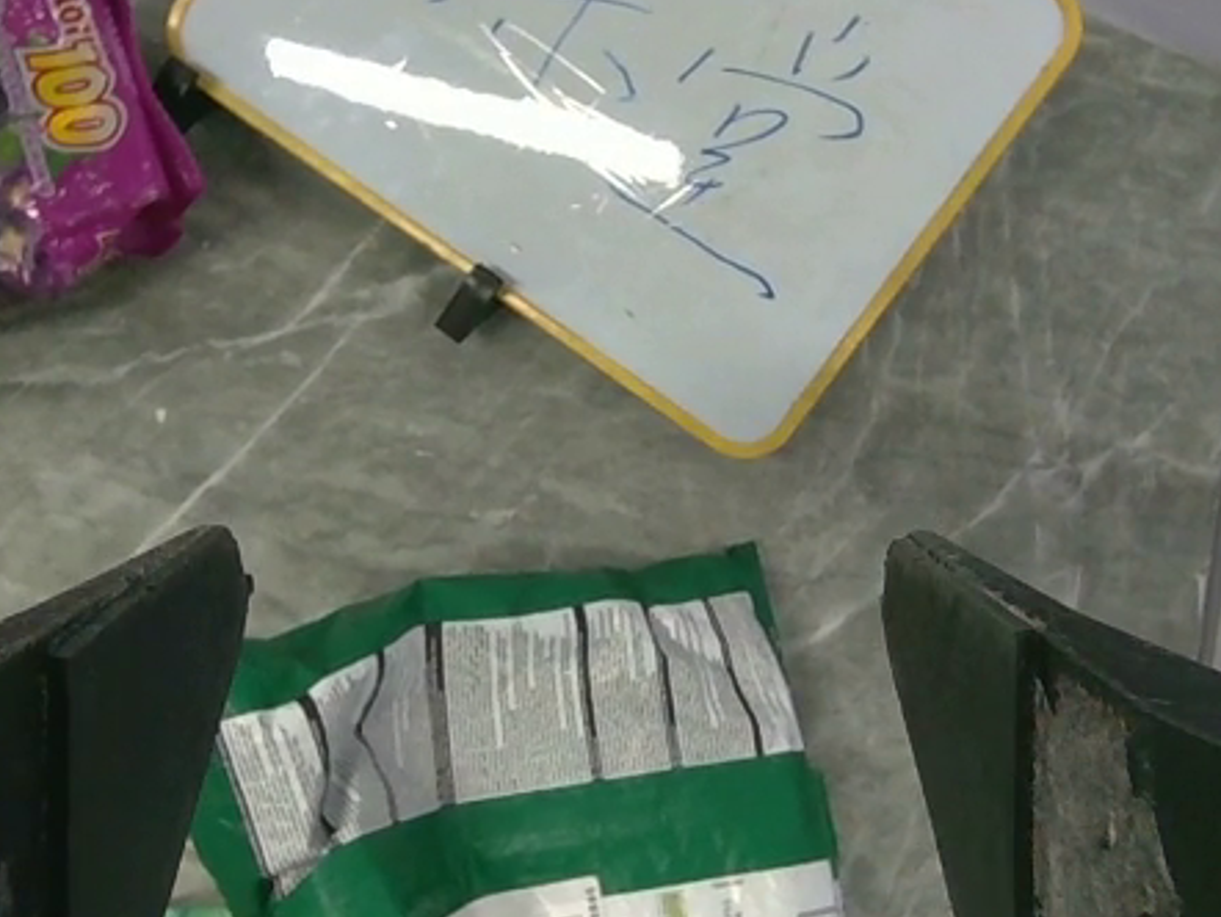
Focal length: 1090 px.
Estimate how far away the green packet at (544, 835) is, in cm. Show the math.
Real span ≈ 20.0 cm
Edge pixels: (211, 871), (827, 806)
Span in pixels = √((827 - 211)² + (871 - 806)²) = 619 px
Depth = focal length × real span / span in pixels = 1090 × 20.0 / 619 = 35.2 cm
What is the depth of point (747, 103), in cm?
41.1
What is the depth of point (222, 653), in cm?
14.2
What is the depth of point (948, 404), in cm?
47.6
